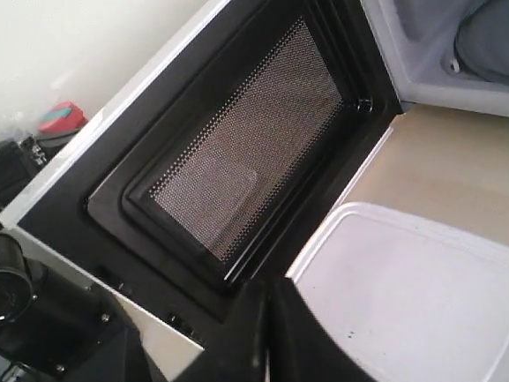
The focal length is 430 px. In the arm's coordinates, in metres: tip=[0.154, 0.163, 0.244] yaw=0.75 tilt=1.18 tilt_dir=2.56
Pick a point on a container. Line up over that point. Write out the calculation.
Container: at (422, 304)
Going straight down, the gripper lands: below the image
Gap right in the image ≈ 0.005 m
Gap up in the image ≈ 0.132 m
Image right, in the arm's axes = (cos(yaw), sin(yaw)) = (cos(0.75), sin(0.75)) = (0.732, 0.682)
Image up, in the arm's axes = (-sin(yaw), cos(yaw)) = (-0.682, 0.732)
Move = gap right × image right + gap up × image up = 0.005 × (0.732, 0.682) + 0.132 × (-0.682, 0.732) = (-0.086, 0.100) m
Goal = tip + move = (0.154, 0.163) + (-0.086, 0.100) = (0.068, 0.263) m
Length of the move = √((-0.086)² + 0.100²) = 0.132 m
Lined up to begin with (within 0.02 m)? 0.132 ≥ 0.02, so no
